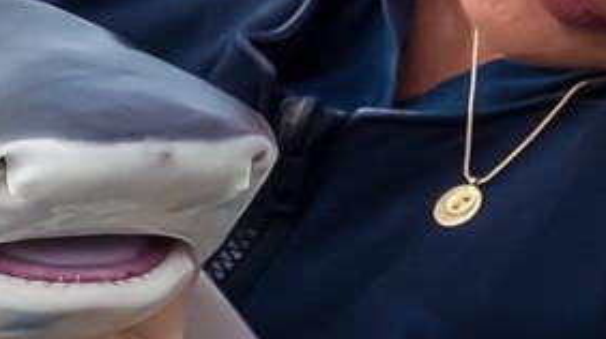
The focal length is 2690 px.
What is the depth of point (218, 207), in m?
0.781
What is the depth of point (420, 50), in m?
1.068
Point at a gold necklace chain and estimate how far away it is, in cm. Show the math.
Pixel: (469, 189)
Edges: (445, 226), (583, 80)
Apparent span = √((583 − 445)² + (226 − 80)²) = 201 px
Real span ≈ 7.5 cm
Distance from the camera = focal length × real span / apparent span = 2690 × 7.5 / 201 = 100.4 cm
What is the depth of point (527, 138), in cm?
99.4
